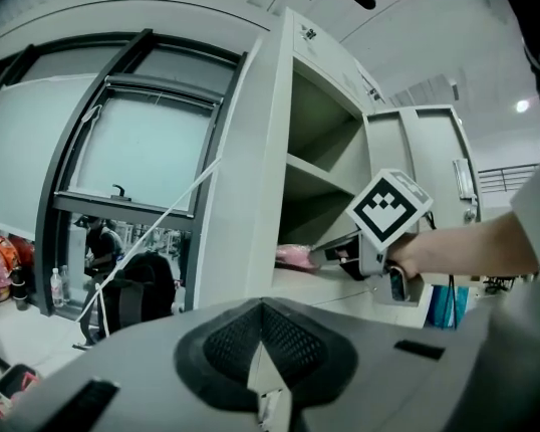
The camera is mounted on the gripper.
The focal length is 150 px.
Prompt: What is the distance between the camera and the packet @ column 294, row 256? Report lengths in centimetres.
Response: 28 centimeters.

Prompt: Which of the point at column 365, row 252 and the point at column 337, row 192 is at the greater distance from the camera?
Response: The point at column 337, row 192.

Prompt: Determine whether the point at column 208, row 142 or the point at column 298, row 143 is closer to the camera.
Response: The point at column 298, row 143.

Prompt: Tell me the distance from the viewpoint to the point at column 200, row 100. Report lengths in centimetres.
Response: 82 centimeters.

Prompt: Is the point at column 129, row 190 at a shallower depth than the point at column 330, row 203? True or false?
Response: False.

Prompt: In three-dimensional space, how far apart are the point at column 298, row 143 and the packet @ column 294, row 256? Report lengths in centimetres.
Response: 46 centimeters.

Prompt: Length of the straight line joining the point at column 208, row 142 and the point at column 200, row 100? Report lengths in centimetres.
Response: 34 centimeters.

